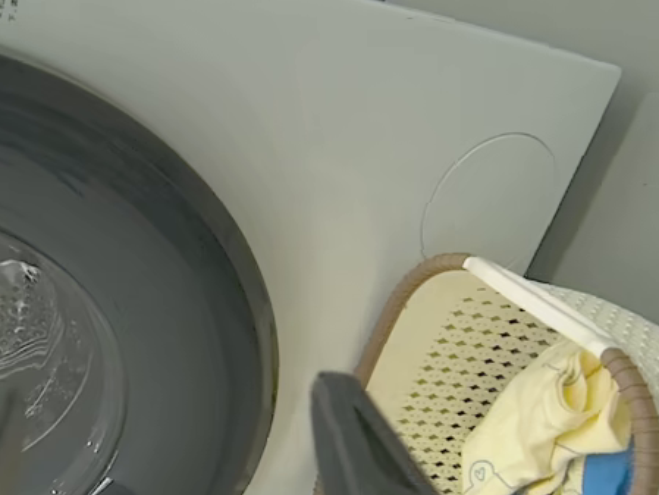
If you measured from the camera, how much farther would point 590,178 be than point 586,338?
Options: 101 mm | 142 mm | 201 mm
201 mm
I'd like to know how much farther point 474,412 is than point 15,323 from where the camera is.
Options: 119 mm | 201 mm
119 mm
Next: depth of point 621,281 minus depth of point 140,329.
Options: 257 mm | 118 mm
118 mm
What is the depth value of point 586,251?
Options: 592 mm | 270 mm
592 mm
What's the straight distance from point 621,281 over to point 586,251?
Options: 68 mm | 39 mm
39 mm
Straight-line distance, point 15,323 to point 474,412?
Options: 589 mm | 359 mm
359 mm
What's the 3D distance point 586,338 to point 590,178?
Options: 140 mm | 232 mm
232 mm
